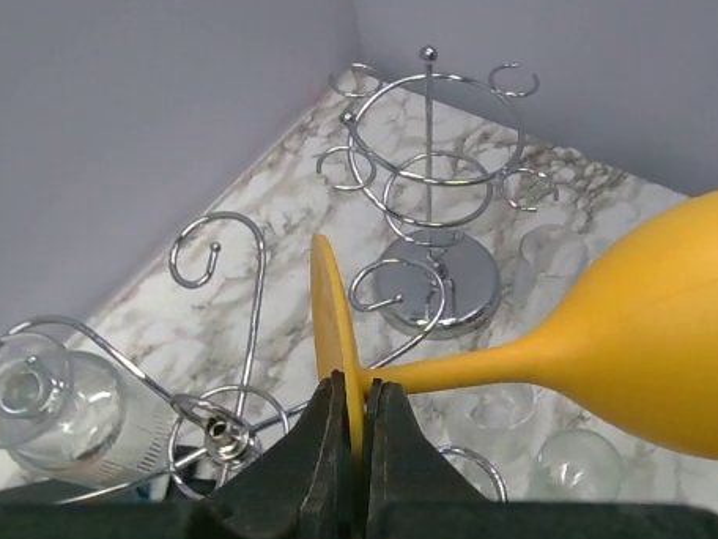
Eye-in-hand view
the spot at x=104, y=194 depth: 26.9 inches
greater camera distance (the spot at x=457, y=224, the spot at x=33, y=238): the spot at x=457, y=224
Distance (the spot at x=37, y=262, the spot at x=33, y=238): 1.1 inches
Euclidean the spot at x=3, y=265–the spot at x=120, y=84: 8.3 inches
